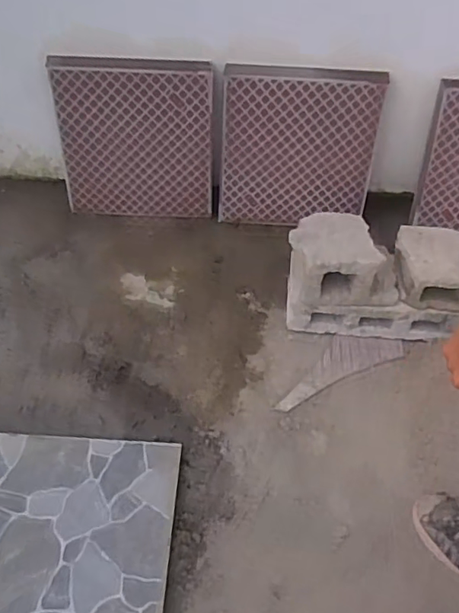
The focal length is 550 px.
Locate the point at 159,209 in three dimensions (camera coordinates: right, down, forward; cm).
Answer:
(-18.4, -25.2, 144.7)

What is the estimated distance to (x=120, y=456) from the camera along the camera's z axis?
40.50 inches

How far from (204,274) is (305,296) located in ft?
0.961

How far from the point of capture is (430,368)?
1194 millimetres

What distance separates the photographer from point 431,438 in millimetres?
1094

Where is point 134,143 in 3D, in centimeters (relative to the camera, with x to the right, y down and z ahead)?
(-22.9, -39.0, 133.2)

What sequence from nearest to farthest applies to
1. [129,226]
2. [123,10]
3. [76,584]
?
1. [76,584]
2. [123,10]
3. [129,226]

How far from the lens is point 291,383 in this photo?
116.7cm

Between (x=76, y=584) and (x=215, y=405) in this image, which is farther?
(x=215, y=405)

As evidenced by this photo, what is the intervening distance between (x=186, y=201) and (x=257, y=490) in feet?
2.493

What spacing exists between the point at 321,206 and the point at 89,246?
0.601m

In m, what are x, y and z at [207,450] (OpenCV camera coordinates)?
(-0.043, 0.283, 1.063)

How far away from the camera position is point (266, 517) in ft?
3.232

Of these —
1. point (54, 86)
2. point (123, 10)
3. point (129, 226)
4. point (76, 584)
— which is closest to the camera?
point (76, 584)

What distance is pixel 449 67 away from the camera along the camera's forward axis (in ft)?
4.034

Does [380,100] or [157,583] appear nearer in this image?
[157,583]

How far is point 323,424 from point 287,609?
1.173 feet

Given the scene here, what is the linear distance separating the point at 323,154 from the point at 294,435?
679 mm

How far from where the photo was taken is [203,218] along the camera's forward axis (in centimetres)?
145.4

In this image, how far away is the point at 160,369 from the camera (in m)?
1.182

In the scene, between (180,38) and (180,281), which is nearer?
(180,38)

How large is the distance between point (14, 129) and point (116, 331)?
23.48 inches

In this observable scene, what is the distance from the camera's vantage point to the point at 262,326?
1265 mm
